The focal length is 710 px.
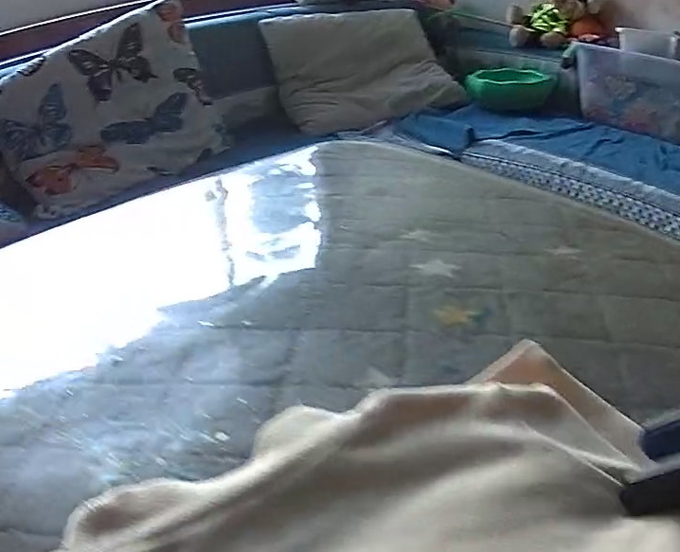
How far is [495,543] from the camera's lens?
0.673 feet

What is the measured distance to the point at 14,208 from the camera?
5.356ft

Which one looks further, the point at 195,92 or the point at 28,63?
the point at 195,92

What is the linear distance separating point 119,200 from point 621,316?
150.7cm

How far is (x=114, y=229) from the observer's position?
542mm

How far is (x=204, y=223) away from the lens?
20.95 inches

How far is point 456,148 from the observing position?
181.8 cm

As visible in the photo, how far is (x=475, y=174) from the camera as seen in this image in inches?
23.85

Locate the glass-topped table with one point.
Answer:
[191, 339]

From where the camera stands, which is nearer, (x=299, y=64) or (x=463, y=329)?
(x=463, y=329)

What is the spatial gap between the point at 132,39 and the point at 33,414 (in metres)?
1.70

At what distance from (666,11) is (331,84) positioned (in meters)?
1.07

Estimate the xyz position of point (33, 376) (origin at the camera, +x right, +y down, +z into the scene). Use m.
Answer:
(-0.167, 0.048, 0.356)

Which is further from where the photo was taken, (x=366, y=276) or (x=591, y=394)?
(x=366, y=276)

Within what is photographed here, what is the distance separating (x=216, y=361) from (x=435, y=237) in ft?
0.64

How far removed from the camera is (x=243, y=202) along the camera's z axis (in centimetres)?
57.1

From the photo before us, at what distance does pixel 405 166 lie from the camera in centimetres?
63.6

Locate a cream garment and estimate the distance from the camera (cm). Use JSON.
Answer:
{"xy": [409, 519], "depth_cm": 22.0}

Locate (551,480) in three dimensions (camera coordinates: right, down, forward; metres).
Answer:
(0.073, 0.068, 0.226)
